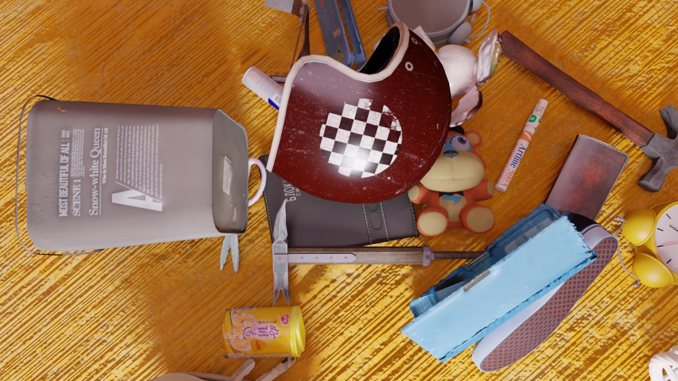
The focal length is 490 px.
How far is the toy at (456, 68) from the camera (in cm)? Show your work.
Endpoints: (416, 27), (459, 124)
Real size: about 15.2 cm
Size in the image = sqrt((459 - 416)^2 + (124 - 27)^2) = 106 px
Depth = focal length * real size / size in the image = 490 * 15.2 / 106 = 70.3 cm
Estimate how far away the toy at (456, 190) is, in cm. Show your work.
Endpoints: (451, 130), (451, 227)
Real size: about 13.2 cm
Size in the image = 227 - 130 = 97 px
Depth = focal length * real size / size in the image = 490 * 13.2 / 97 = 66.7 cm
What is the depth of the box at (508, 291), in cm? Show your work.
Endpoints: (416, 343), (574, 227)
Real size: about 23.8 cm
Size in the image = sqrt((574 - 416)^2 + (343 - 227)^2) = 196 px
Depth = focal length * real size / size in the image = 490 * 23.8 / 196 = 59.5 cm
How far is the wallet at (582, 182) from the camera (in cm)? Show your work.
Endpoints: (596, 139), (560, 212)
Real size: about 11.2 cm
Size in the image = sqrt((596 - 560)^2 + (212 - 139)^2) = 81 px
Depth = focal length * real size / size in the image = 490 * 11.2 / 81 = 67.8 cm
